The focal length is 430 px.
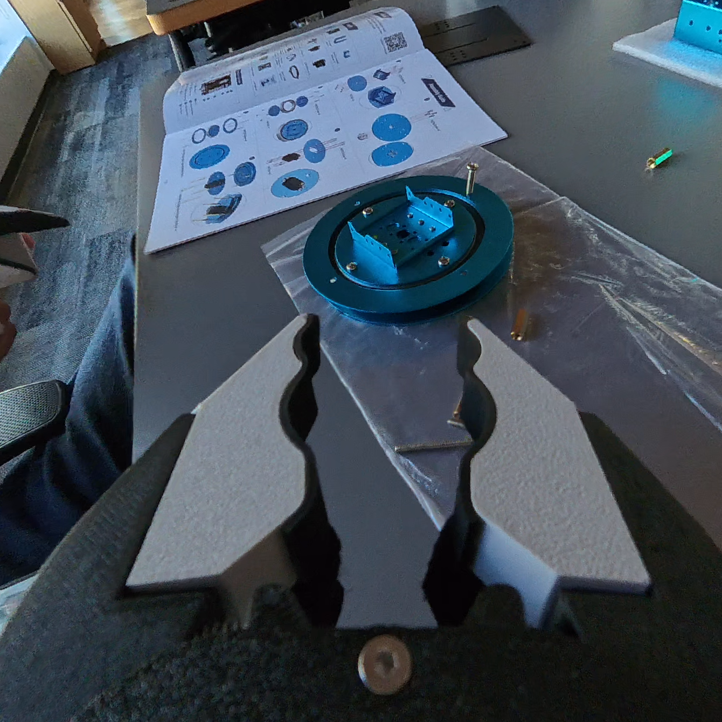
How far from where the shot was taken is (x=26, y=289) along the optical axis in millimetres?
1903

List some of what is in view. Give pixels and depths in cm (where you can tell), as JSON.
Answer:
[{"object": "clear plastic bag", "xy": [660, 379]}, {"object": "small blue bracket", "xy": [403, 231], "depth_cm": 25.0}, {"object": "open instruction booklet", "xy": [313, 127], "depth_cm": 40.6}, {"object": "brass standoff", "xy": [520, 323], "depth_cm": 20.7}]

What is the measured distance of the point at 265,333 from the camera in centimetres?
25.7

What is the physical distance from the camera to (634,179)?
25.7cm

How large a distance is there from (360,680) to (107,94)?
424.0 centimetres

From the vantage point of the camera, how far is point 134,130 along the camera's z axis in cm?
275.1

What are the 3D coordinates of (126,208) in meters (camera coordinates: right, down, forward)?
(-1.081, -0.711, 2.138)

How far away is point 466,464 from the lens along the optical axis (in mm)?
79

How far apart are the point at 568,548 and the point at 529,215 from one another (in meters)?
0.241

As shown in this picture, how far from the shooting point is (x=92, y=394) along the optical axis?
41.1 cm

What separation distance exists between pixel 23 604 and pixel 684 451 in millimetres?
193

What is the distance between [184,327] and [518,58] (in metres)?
0.384

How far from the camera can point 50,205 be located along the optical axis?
2359 millimetres

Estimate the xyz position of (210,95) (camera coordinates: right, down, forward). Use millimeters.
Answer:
(-157, -284, 482)

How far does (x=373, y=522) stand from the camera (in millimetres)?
173
